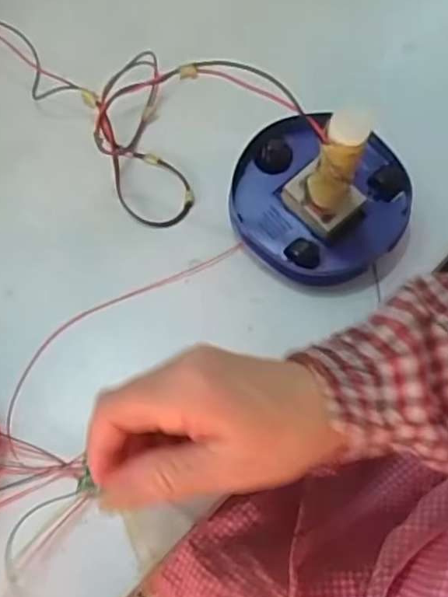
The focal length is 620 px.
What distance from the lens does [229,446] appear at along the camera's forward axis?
25.9 cm

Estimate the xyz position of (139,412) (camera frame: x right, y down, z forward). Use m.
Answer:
(-0.036, 0.050, 0.261)

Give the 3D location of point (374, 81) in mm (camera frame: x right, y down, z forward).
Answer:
(163, -229, 726)

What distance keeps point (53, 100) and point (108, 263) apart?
140mm

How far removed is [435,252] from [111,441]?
0.697m

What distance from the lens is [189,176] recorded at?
17.40 inches

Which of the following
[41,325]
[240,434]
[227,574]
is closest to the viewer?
[240,434]

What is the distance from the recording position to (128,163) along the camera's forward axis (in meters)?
0.449

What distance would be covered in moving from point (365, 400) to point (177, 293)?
170 mm

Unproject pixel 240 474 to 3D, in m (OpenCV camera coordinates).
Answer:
(0.007, 0.077, 0.260)

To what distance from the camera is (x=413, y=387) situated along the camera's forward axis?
27.1 centimetres

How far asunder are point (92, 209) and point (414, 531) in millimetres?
334

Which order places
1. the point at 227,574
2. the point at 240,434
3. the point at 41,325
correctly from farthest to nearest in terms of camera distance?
1. the point at 227,574
2. the point at 41,325
3. the point at 240,434

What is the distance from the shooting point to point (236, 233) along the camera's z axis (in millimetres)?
413

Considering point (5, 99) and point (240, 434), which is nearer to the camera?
point (240, 434)

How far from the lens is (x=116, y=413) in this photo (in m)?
0.265

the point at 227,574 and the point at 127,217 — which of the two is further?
the point at 227,574

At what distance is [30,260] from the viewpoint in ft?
1.348

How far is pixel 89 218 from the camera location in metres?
0.427

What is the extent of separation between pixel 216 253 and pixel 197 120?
0.108 metres

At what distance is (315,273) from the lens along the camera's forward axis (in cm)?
39.2

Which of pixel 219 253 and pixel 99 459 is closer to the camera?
pixel 99 459

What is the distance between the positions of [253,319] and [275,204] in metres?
0.076
